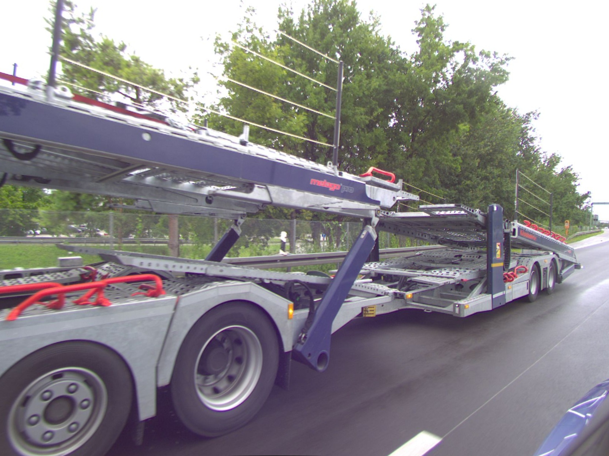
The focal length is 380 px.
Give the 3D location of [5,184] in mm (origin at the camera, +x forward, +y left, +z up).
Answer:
(3641, 3060, 427)

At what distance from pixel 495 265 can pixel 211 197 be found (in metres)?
4.68

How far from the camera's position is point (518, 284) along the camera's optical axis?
7.01 m

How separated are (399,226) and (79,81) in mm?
7507

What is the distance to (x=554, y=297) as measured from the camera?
8.40m

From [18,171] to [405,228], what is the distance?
733cm

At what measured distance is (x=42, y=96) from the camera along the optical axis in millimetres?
1853

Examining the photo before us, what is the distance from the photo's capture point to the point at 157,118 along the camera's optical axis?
2308 mm

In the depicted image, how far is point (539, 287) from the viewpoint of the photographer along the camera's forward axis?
8303mm

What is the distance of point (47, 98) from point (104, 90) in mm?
337

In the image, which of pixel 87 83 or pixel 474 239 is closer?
pixel 87 83

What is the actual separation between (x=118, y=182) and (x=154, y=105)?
2402 millimetres

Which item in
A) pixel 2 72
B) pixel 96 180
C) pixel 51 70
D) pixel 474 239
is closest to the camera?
pixel 2 72

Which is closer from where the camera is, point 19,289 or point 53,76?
point 53,76

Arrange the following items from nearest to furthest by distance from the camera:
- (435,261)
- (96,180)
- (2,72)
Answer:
(2,72)
(96,180)
(435,261)

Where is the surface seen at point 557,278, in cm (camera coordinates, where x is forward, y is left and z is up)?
(928, -585, -112)

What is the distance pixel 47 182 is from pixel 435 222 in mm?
7058

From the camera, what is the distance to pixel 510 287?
23.0ft

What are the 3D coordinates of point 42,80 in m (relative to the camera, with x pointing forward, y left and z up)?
(1.88, 1.37, 0.75)

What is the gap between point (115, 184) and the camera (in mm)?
4382

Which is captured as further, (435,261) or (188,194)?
(435,261)

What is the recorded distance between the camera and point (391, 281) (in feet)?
27.0

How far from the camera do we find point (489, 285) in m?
6.54
